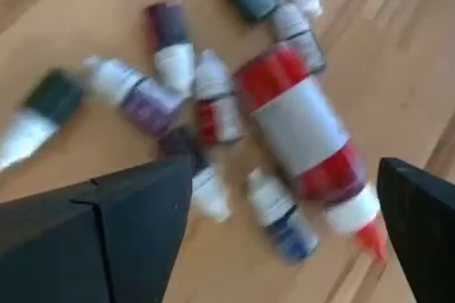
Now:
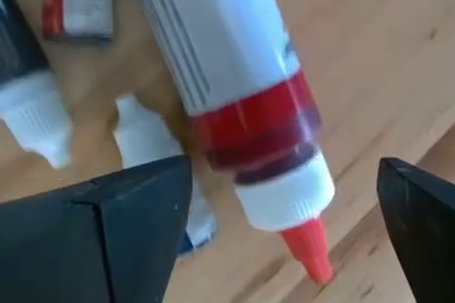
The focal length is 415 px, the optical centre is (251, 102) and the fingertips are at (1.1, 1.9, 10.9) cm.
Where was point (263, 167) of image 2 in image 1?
[337, 198]
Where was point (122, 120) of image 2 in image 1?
[256, 184]
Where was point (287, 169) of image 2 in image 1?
[351, 197]
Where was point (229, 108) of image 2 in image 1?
[314, 169]
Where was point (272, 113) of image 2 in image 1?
[337, 167]
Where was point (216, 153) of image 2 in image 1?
[309, 193]
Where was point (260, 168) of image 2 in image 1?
[335, 198]
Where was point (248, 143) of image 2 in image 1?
[326, 185]
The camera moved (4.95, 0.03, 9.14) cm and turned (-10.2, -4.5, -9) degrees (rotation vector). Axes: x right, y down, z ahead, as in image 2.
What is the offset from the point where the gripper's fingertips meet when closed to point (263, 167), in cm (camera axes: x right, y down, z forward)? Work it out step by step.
In image 1: (337, 198)
Lens distortion: small
Corrected for the turn = (337, 198) rotated by (10.2, 4.5, 9) degrees = (358, 138)
Shift in x = 358 - 263 = 95 px
Pixels from centre = 358 - 251 = 107 px
Depth = (focal length * move right - pixels from centre * move ahead) / shift = (415 * 4.95 - 107 * 9.14) / 95 = (2054.25 - 977.98) / 95 = 1076.27 / 95 = 11.3 cm
Right of the camera = (x - centre x) * depth / focal length = (263 - 251) * 11.3 / 415 = 0.3 cm
Down from the camera = (y - centre y) * depth / focal length = (167 - 102) * 11.3 / 415 = 1.8 cm
Offset = (right, down, depth) - fingertips = (0.3, 1.8, 11.3) - (1.1, 1.9, 10.9) = (-0.8, -0.1, 0.4) cm
Between the fingers? yes
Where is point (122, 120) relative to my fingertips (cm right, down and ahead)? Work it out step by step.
In image 1: (256, 184)
Lens distortion: small
Corrected for the turn = (256, 184) rotated by (10.2, 4.5, 9) degrees = (281, 112)
Shift in x = 281 - 122 = 159 px
Pixels from centre = 281 - 251 = 30 px
Depth = (focal length * move right - pixels from centre * move ahead) / shift = (415 * 4.95 - 30 * 9.14) / 159 = (2054.25 - 274.2) / 159 = 1780.05 / 159 = 11.2 cm
Right of the camera = (x - centre x) * depth / focal length = (122 - 251) * 11.2 / 415 = -3.5 cm
Down from the camera = (y - centre y) * depth / focal length = (120 - 102) * 11.2 / 415 = 0.5 cm
Offset = (right, down, depth) - fingertips = (-3.5, 0.5, 11.2) - (1.1, 1.9, 10.9) = (-4.6, -1.4, 0.3) cm
Between the fingers? maybe
